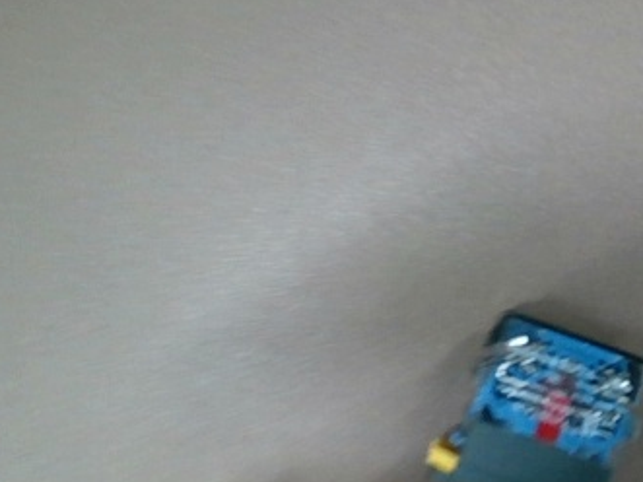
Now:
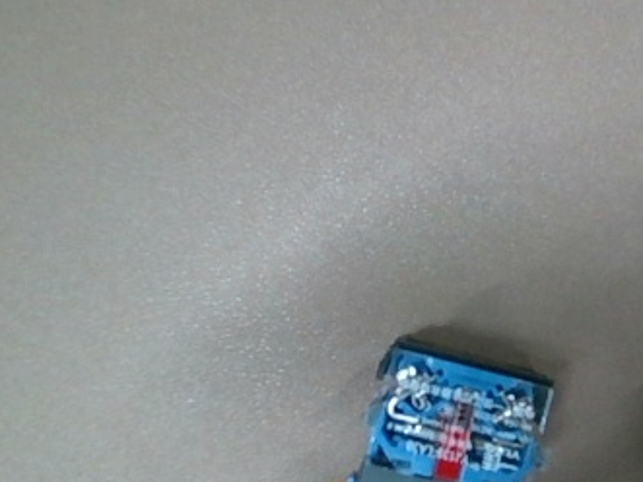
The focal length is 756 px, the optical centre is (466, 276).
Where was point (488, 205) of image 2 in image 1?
[522, 175]
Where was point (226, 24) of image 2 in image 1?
[279, 3]
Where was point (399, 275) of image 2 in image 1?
[438, 239]
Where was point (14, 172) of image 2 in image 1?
[80, 139]
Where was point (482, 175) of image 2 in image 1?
[517, 148]
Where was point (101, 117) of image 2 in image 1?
[162, 89]
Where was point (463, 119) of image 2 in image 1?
[499, 95]
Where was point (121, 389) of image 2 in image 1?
[179, 343]
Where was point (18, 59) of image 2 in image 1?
[84, 33]
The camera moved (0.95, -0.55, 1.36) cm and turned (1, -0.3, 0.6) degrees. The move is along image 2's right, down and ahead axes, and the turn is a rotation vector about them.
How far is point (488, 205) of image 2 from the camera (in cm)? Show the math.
Same point in image 1: (522, 175)
Lens distortion: small
With the camera's turn undone = (522, 175) rotated by (-1, 0.3, -0.6) degrees = (525, 188)
Parallax in x = 525 - 488 = 37 px
Pixels from centre = 525 - 466 = 59 px
Depth = (focal length · move right - pixels from centre · move ahead) / parallax = (756 · 0.95 - 59 · 1.36) / 37 = (718.2 - 80.24) / 37 = 637.96 / 37 = 17.2 cm
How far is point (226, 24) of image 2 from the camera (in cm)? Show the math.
Same point in image 1: (279, 3)
Lens distortion: small
With the camera's turn undone = (279, 3) rotated by (-1, 0.3, -0.6) degrees = (282, 20)
Parallax in x = 282 - 226 = 56 px
Pixels from centre = 282 - 466 = -184 px
Depth = (focal length · move right - pixels from centre · move ahead) / parallax = (756 · 0.95 - (-184) · 1.36) / 56 = (718.2 - (-250.24)) / 56 = 968.44 / 56 = 17.3 cm
